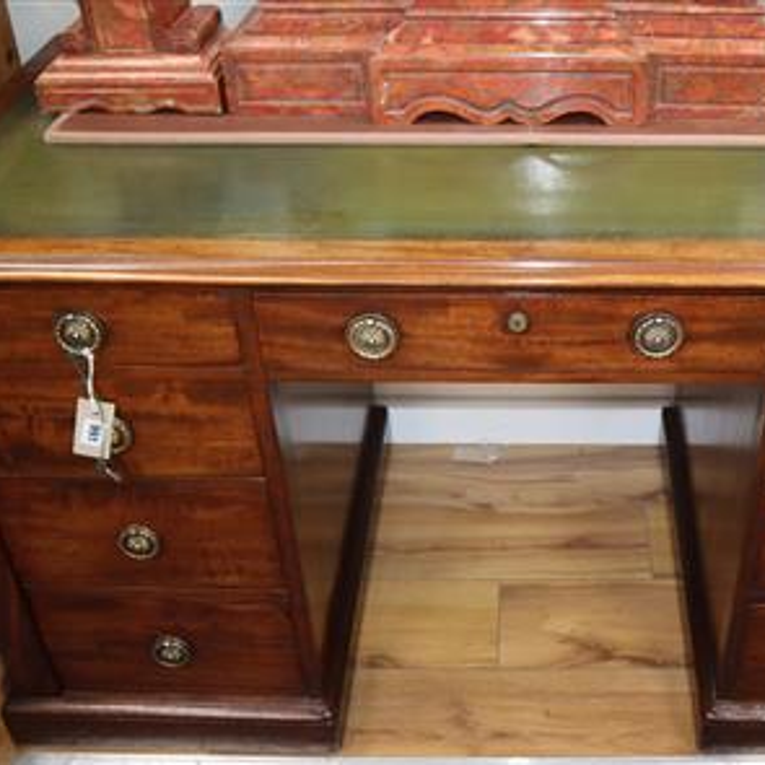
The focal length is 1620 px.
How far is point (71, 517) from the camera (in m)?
2.102
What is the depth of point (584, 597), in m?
2.671
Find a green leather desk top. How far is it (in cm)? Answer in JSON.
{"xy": [517, 193], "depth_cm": 195.2}
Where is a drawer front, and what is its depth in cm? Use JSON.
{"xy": [514, 335], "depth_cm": 191.4}
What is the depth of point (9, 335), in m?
1.912
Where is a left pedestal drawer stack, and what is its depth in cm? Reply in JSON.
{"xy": [133, 519], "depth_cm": 210.4}
